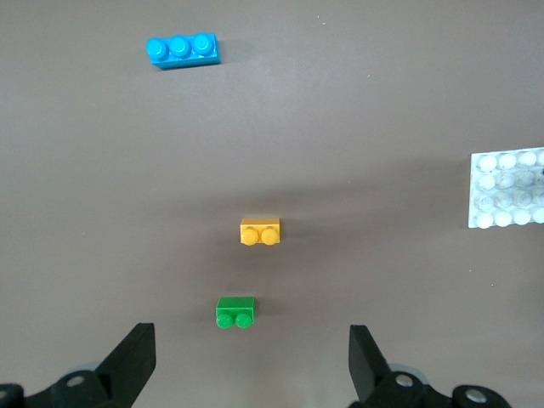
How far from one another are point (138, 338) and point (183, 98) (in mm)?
439

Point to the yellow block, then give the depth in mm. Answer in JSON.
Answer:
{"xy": [260, 232], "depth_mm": 517}

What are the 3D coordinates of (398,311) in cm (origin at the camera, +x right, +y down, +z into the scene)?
(22.5, 18.9, 59.8)

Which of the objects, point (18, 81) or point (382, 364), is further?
point (18, 81)

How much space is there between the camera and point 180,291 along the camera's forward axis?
1.898 feet

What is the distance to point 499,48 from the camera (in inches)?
19.56

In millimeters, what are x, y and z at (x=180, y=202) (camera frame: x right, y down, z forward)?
(-154, -8, 541)

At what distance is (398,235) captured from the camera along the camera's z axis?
0.564 m

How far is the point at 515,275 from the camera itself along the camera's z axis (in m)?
0.588

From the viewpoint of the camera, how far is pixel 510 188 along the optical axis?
21.04 inches

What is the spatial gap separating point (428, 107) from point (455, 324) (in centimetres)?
39.6

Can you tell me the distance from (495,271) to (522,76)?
32.7 cm

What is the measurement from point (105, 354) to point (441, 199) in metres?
0.660

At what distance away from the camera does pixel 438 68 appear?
50.2cm

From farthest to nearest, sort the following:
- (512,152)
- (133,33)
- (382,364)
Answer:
(512,152) > (133,33) > (382,364)

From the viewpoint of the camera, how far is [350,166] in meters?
0.533

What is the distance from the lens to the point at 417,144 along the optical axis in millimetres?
529

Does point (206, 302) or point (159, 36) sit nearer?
point (159, 36)
